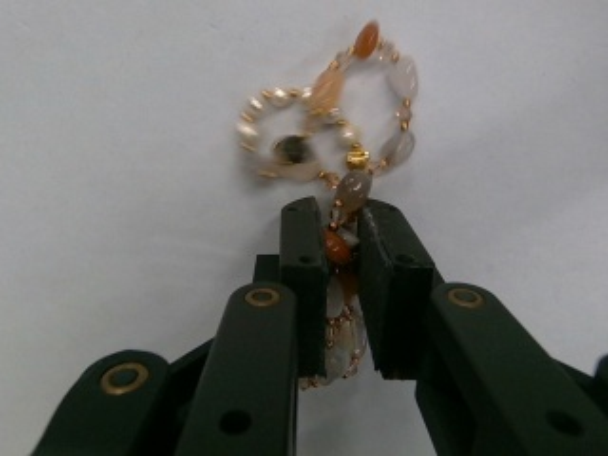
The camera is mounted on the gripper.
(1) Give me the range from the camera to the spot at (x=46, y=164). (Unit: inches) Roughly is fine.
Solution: The spot at (x=46, y=164) sits about 4 inches away.
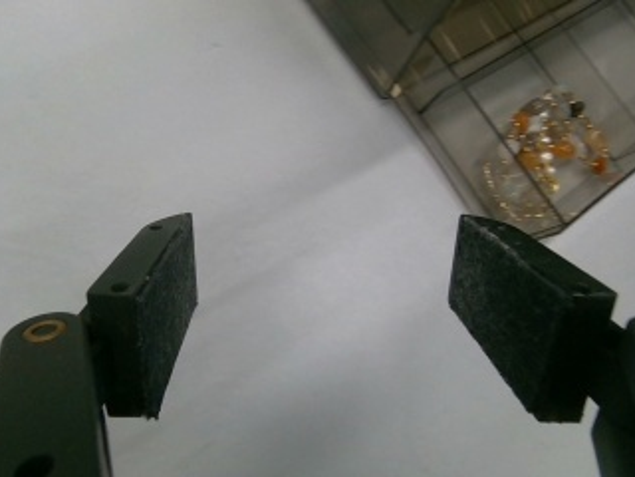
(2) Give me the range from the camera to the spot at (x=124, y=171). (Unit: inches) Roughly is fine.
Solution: The spot at (x=124, y=171) sits about 6 inches away.
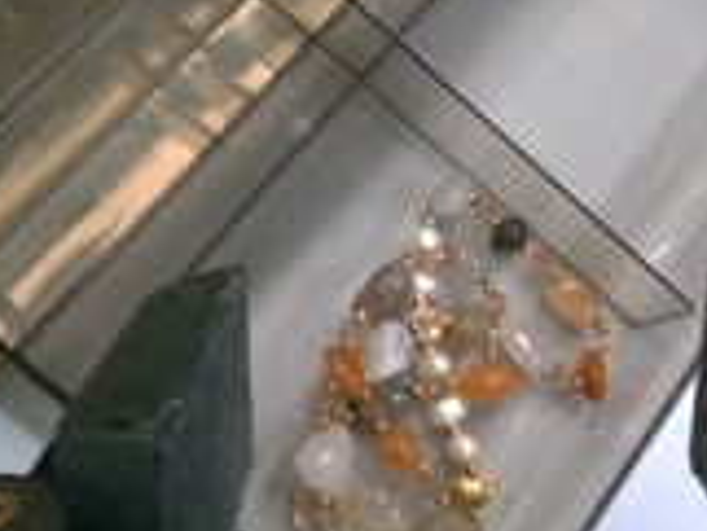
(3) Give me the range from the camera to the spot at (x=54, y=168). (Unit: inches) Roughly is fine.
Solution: The spot at (x=54, y=168) sits about 6 inches away.
